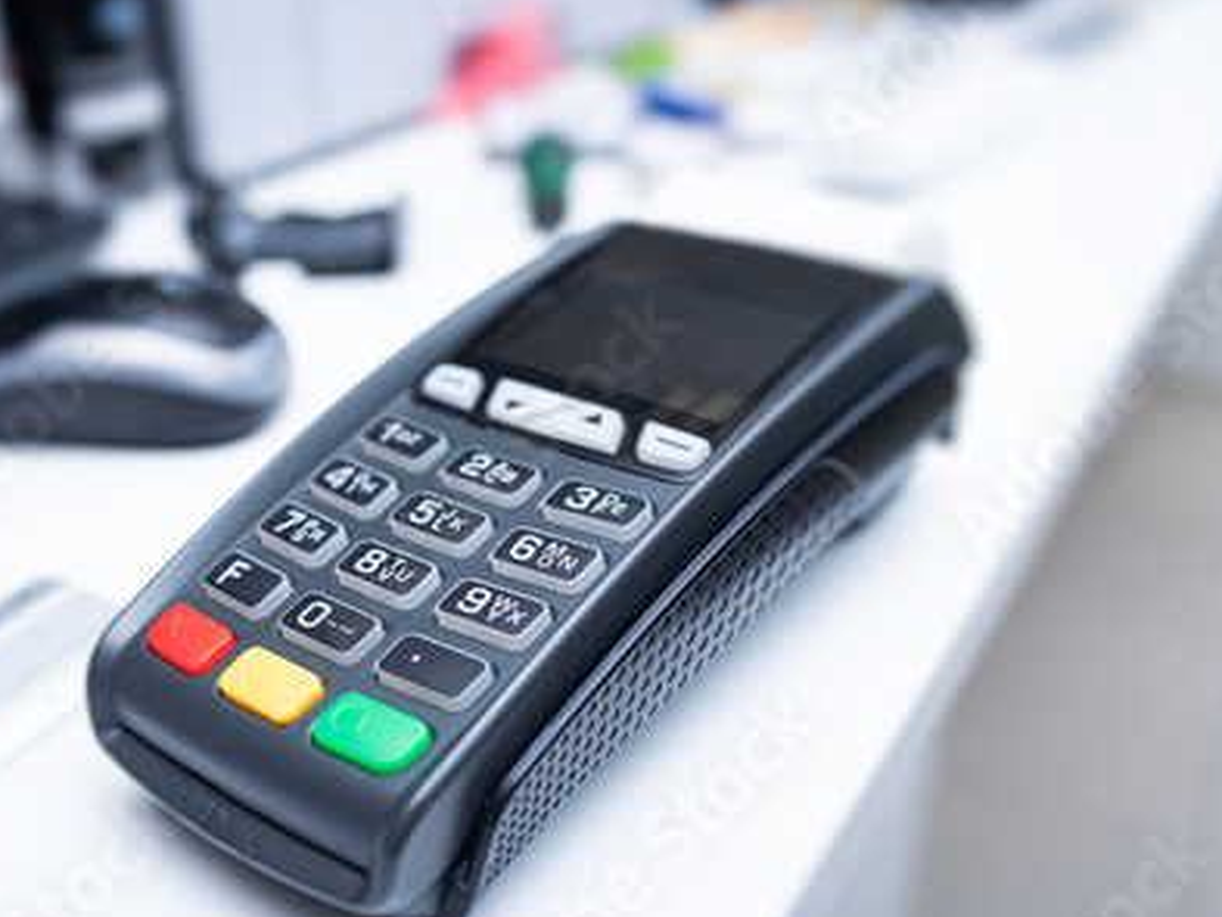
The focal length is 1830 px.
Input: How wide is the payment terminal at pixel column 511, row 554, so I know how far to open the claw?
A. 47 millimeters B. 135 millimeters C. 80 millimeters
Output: C. 80 millimeters
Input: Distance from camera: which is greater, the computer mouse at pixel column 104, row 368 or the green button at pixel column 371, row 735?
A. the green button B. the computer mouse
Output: B. the computer mouse
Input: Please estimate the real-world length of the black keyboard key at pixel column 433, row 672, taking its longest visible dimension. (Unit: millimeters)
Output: 19 millimeters
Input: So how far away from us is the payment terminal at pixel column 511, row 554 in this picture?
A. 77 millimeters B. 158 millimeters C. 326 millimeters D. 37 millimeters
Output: C. 326 millimeters
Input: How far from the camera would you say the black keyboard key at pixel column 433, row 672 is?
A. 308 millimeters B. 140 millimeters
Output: A. 308 millimeters
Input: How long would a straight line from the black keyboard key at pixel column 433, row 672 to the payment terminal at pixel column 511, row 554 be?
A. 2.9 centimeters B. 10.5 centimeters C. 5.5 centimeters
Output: A. 2.9 centimeters
